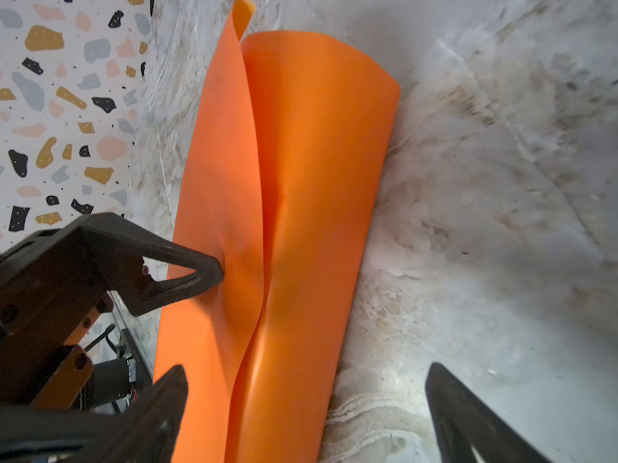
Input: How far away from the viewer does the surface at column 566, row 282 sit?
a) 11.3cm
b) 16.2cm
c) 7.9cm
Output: a) 11.3cm
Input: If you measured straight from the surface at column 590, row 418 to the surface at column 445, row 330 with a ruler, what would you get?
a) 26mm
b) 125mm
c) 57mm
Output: c) 57mm
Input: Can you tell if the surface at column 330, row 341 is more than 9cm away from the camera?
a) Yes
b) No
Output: a) Yes
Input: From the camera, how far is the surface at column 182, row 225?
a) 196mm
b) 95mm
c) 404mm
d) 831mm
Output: a) 196mm
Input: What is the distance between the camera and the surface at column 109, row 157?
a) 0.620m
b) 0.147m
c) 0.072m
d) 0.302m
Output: a) 0.620m
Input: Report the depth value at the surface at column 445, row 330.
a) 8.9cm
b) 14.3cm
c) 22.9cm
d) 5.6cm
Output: b) 14.3cm
